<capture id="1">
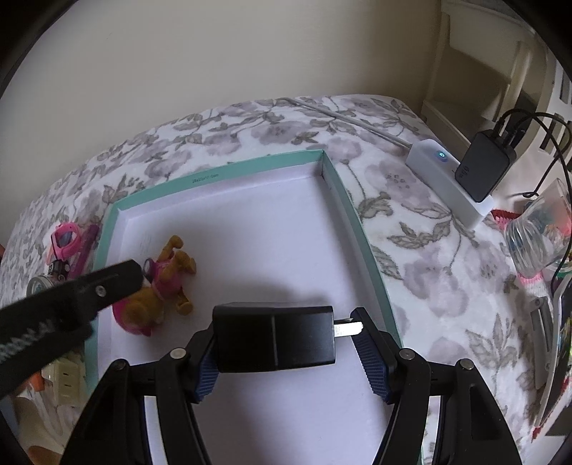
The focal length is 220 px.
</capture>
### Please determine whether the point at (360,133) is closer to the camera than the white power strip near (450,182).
no

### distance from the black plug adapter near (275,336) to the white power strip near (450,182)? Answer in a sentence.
Measured point to point, the black plug adapter near (275,336) and the white power strip near (450,182) are 223 mm apart.

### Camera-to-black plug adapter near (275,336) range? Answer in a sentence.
The black plug adapter near (275,336) sits 84 mm from the camera.

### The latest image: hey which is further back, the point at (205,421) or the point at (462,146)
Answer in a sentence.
Of the point at (205,421) and the point at (462,146), the more distant from the viewpoint is the point at (462,146).

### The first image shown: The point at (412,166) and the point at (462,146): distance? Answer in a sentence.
A string stretched from the point at (412,166) to the point at (462,146) would measure 184 mm.

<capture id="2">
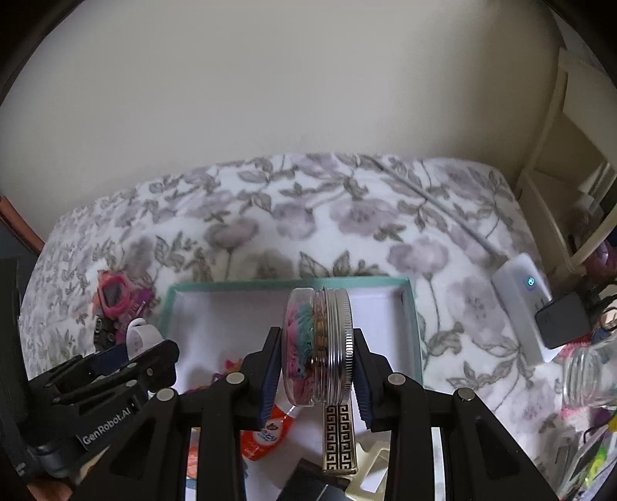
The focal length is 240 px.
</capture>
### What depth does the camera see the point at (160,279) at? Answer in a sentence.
The point at (160,279) has a depth from the camera of 254 mm.

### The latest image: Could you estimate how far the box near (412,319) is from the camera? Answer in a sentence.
The picture puts the box near (412,319) at a depth of 174 mm.

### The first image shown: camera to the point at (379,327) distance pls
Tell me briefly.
The depth at the point at (379,327) is 134 mm.

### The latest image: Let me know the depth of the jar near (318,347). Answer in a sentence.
Looking through the camera, the jar near (318,347) is about 89 mm away.

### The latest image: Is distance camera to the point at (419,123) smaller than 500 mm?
yes

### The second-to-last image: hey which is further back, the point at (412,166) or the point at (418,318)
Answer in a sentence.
Ranking the point at (412,166) and the point at (418,318) by depth, the farther comes out as the point at (412,166).

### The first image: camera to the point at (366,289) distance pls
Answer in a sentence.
The distance between the lens and the point at (366,289) is 149 mm.

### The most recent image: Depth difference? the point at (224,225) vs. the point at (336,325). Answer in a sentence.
Seen from the camera, the point at (224,225) lies further off than the point at (336,325) by about 187 mm.

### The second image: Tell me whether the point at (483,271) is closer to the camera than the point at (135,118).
yes

